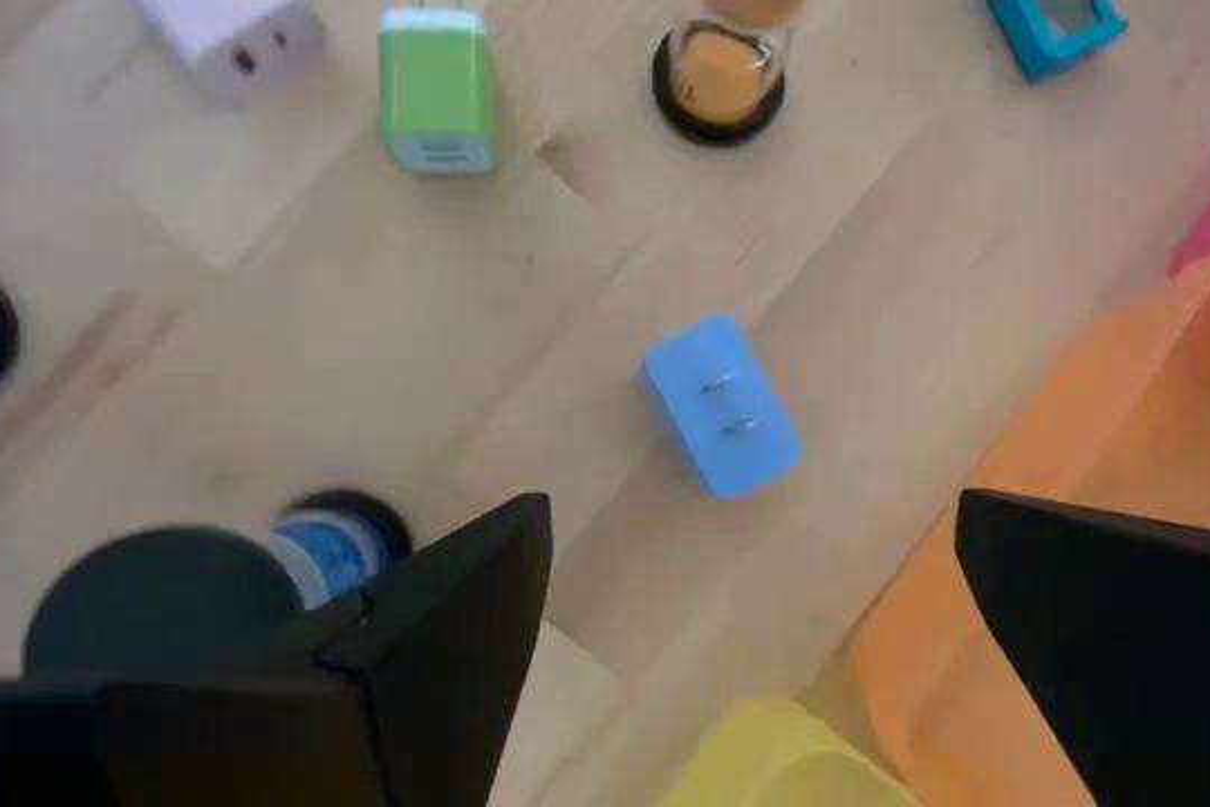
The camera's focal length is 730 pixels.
The small lavender-blue plug cube at (722, 420) less wide than 6 centimeters? (yes/no)
Yes.
Actual length of the small lavender-blue plug cube at (722, 420), please. Reply in plain English.
I'd say 4.7 centimeters.
